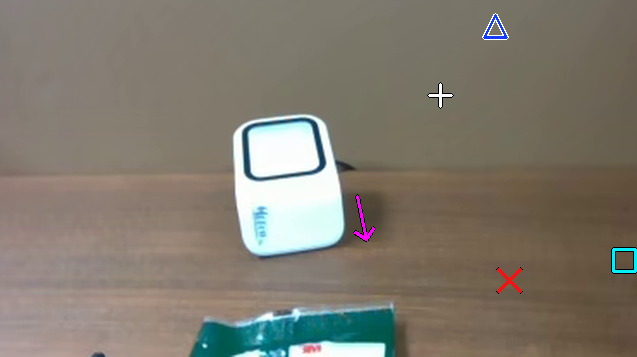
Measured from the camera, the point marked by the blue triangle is 544 millimetres away.
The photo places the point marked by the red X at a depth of 417 millimetres.
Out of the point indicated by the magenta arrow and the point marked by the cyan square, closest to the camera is the point marked by the cyan square.
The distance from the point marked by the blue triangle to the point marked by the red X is 266 millimetres.
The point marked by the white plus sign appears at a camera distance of 587 millimetres.
